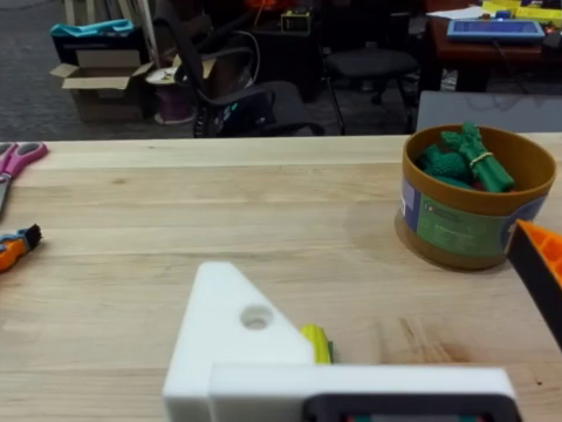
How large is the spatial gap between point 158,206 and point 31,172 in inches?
8.72

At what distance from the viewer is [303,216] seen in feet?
1.638

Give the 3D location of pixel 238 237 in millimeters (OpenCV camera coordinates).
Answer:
(-46, 29, 474)

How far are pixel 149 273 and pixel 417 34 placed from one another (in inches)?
103.97

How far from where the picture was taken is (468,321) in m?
0.359

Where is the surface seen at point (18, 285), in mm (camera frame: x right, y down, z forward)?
(-256, 73, 435)

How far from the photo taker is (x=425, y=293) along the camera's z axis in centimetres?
38.9

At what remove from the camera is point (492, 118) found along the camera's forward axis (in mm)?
1525

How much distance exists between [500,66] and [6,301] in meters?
1.499

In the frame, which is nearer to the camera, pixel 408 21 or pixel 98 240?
pixel 98 240

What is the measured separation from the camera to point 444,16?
1618mm

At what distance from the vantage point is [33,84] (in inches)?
136.18

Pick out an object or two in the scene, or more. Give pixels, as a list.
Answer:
- vegetable (316,344)

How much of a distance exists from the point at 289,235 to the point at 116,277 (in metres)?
0.181

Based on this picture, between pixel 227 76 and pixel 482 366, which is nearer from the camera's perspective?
pixel 482 366

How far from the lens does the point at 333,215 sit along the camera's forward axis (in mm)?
498

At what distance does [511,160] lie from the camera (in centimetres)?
42.6
